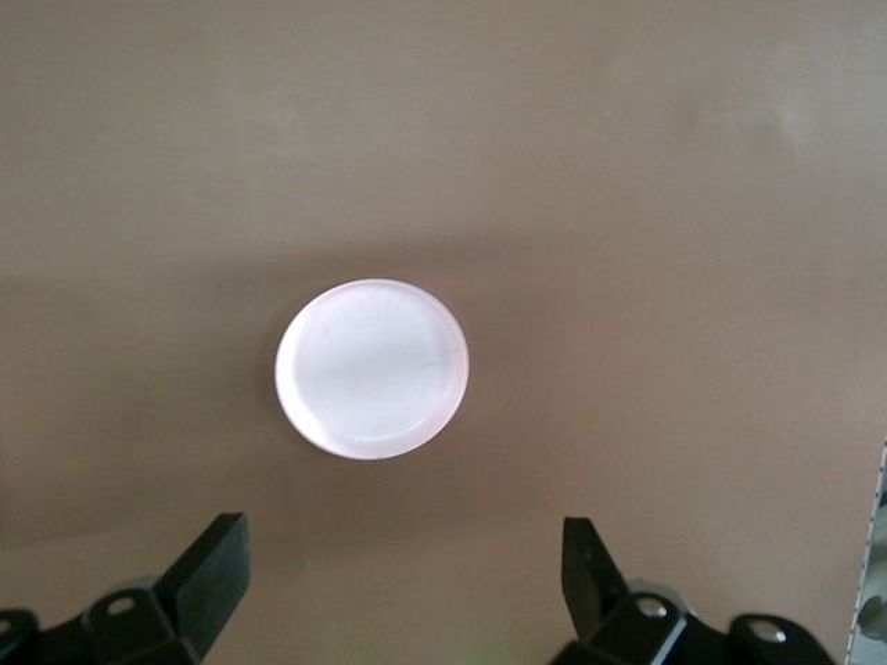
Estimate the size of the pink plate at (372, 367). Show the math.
True size ≈ 18.8 cm
Edges: (275, 369), (469, 369)
Size in the image = 469 - 275 = 194 px
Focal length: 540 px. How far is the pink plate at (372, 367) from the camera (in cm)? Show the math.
Depth = focal length * true size / size in the image = 540 * 18.8 / 194 = 52.3 cm
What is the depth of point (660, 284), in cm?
57.7
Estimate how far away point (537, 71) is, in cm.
49.5
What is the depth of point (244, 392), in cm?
52.0
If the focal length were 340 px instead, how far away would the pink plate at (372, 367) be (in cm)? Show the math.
Depth = focal length * true size / size in the image = 340 * 18.8 / 194 = 32.9 cm
